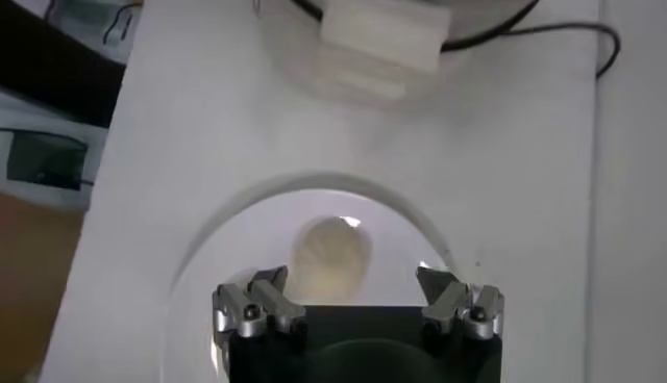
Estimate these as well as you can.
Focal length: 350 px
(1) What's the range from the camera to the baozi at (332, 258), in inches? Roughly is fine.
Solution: 15
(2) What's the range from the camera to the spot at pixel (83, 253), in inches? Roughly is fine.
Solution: 14
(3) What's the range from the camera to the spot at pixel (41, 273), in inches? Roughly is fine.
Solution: 41
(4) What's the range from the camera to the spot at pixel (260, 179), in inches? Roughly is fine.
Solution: 15
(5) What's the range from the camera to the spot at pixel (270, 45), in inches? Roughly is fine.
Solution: 16
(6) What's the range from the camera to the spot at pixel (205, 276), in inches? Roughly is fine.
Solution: 14
